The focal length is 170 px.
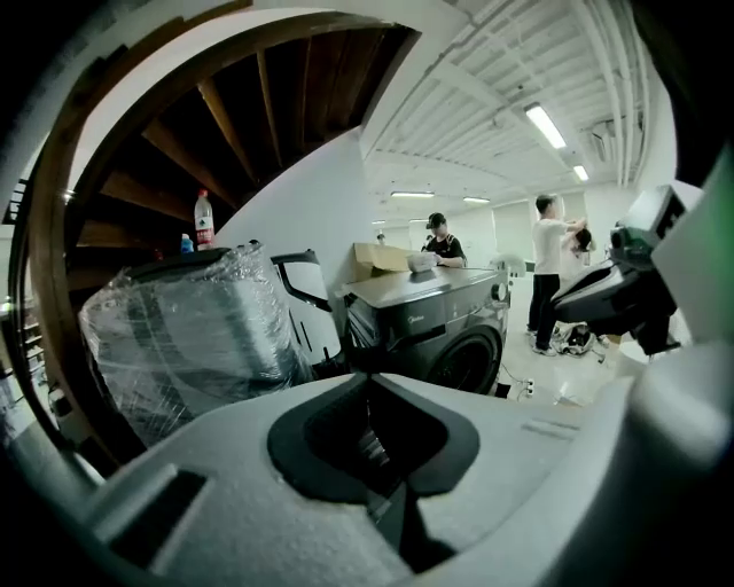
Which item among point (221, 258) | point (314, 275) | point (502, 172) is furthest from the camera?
point (502, 172)

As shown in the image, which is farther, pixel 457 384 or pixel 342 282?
pixel 342 282

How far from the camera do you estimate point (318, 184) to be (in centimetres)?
156.2

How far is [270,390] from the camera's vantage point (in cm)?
40.5

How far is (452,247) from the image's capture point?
180.5 cm

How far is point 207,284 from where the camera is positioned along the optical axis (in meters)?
0.303

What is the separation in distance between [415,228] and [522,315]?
5.081 m

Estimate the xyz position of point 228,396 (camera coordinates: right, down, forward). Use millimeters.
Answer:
(-349, 270, 327)

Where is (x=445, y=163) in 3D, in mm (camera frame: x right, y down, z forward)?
(1537, -2482, 2790)

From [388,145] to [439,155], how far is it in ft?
3.461

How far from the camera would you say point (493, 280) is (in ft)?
1.840

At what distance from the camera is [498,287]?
55.5 cm

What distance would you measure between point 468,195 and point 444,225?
171.65 inches

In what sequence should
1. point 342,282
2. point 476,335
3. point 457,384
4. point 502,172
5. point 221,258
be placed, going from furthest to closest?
1. point 502,172
2. point 342,282
3. point 457,384
4. point 476,335
5. point 221,258

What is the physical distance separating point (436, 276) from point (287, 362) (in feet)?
2.178

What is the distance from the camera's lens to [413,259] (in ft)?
2.937

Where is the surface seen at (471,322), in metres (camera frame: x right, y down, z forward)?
(0.354, 0.113, 0.530)

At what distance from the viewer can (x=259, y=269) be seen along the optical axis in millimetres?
451

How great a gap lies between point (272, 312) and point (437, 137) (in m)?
3.077

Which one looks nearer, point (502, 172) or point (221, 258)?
point (221, 258)

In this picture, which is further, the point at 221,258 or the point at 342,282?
the point at 342,282

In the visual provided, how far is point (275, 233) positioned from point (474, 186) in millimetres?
5141

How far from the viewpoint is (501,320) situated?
1.980ft
